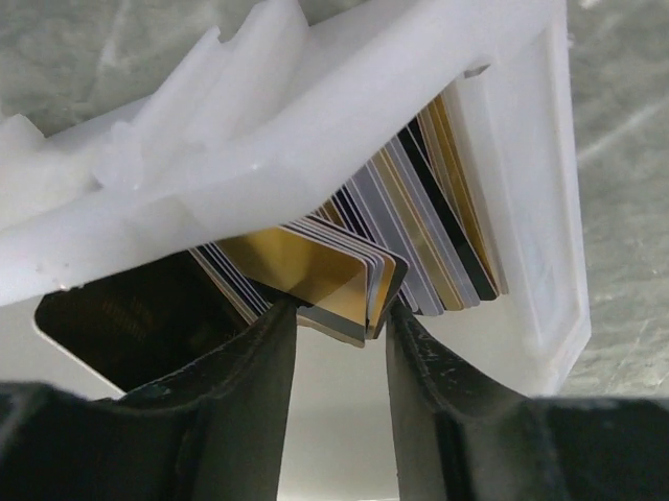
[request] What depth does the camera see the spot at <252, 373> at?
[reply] 8.8 cm
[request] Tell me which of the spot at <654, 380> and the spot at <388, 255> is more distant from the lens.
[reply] the spot at <654, 380>
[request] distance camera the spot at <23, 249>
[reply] 6.9 cm
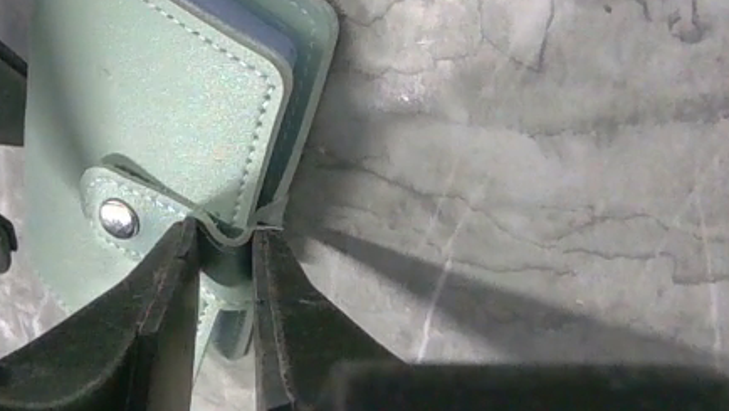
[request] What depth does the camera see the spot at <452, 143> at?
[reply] 12.6 cm
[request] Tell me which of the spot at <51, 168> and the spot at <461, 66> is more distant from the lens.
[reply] the spot at <51, 168>
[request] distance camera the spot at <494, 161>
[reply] 12.3 cm
